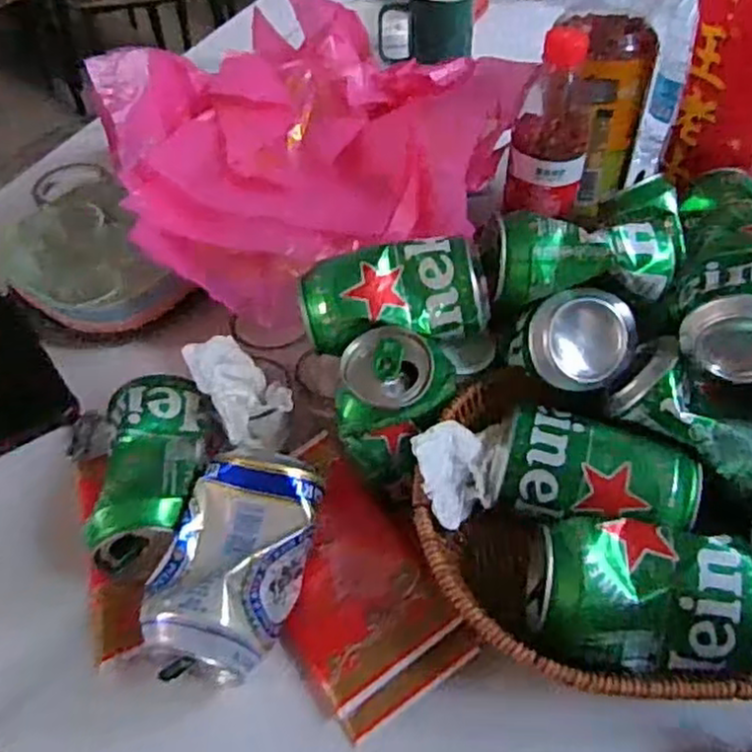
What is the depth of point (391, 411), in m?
0.39
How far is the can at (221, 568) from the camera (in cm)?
38.4
